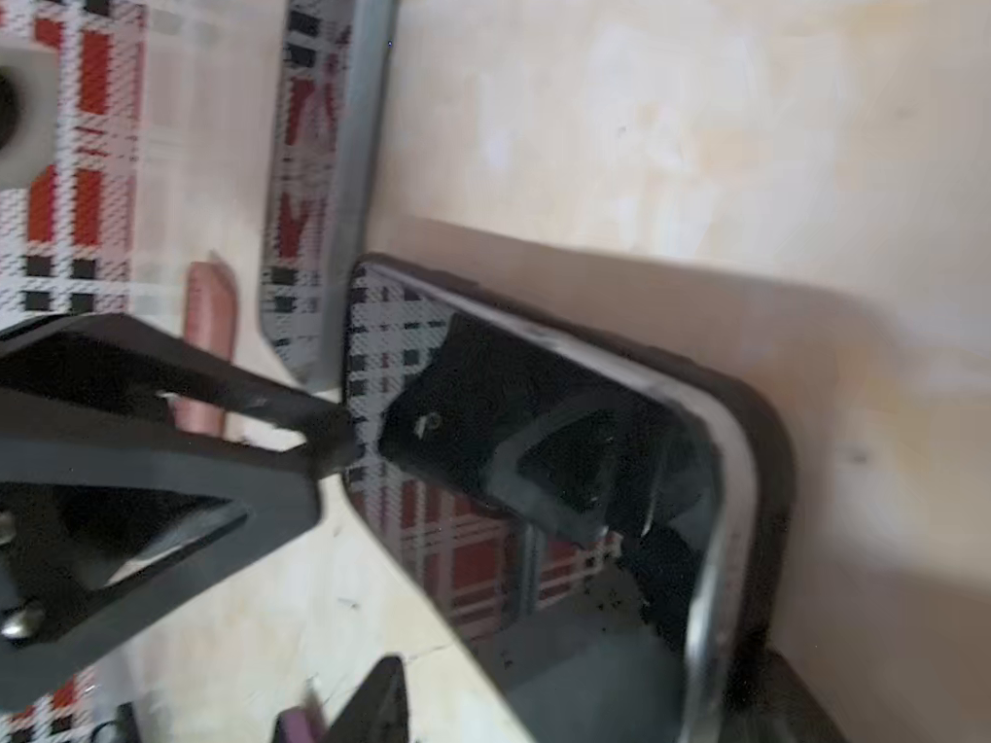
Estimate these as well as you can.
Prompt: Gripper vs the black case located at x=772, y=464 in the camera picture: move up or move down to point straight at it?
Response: up

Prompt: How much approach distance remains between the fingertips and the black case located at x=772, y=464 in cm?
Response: 1.5

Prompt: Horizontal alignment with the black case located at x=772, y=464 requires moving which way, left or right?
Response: right

